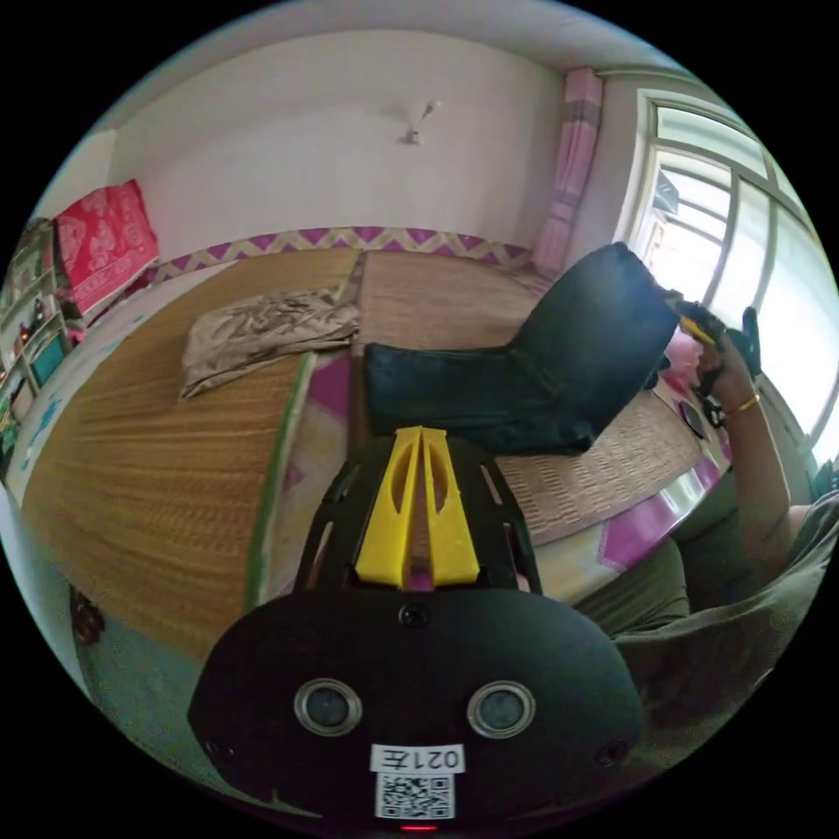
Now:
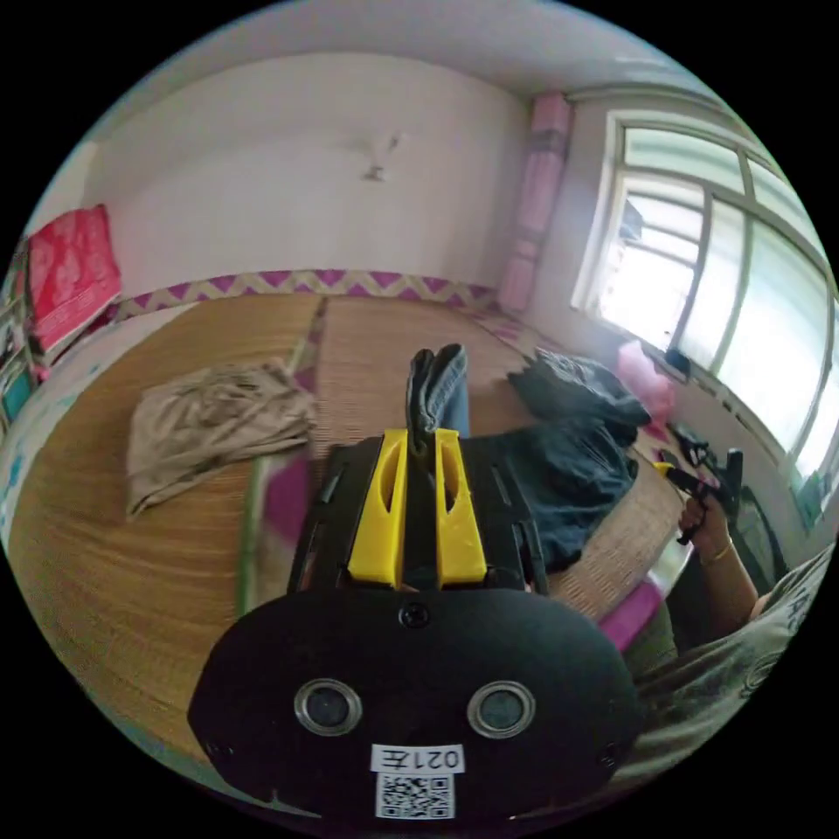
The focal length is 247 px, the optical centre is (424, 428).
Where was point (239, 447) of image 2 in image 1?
[292, 342]
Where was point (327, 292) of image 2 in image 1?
[364, 248]
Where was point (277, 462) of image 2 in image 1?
[323, 358]
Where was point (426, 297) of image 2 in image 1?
[462, 254]
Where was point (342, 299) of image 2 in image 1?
[379, 253]
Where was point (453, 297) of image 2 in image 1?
[488, 255]
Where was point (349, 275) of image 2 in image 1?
[386, 232]
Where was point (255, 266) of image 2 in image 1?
[294, 225]
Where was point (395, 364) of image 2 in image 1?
[430, 300]
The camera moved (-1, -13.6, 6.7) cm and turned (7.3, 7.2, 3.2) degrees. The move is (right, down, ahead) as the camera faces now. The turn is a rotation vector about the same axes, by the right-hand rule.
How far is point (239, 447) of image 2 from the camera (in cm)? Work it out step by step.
Match in image 1: (292, 342)
Lens distortion: too large to triangulate
Depth ≈ 35.8 cm
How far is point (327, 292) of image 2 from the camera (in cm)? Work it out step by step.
Match in image 1: (364, 248)
Lens distortion: too large to triangulate
Depth ≈ 162.3 cm
